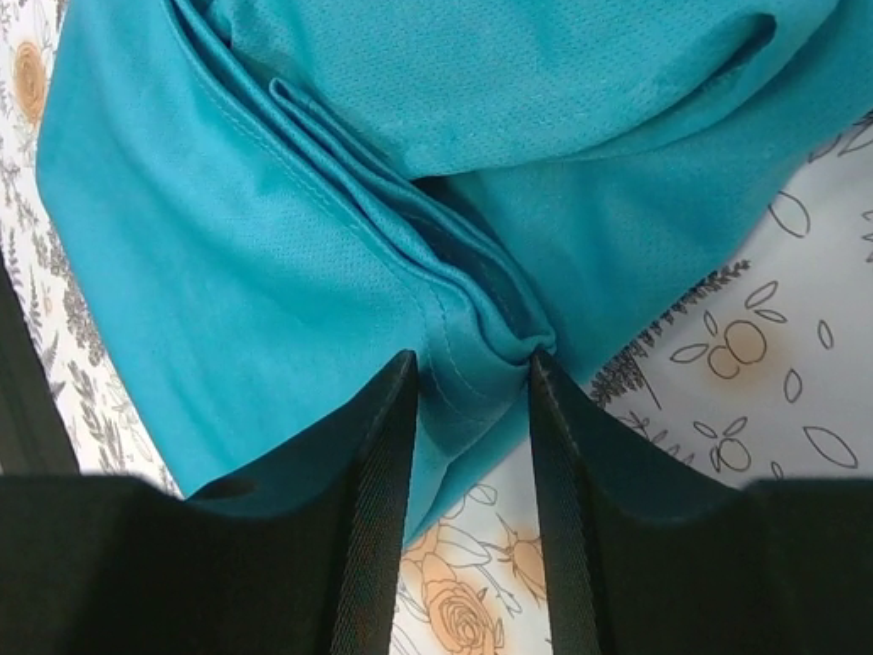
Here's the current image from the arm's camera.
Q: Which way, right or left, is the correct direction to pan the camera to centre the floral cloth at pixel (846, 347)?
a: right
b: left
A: a
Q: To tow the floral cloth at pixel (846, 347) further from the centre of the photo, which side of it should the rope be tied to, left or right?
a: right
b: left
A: a
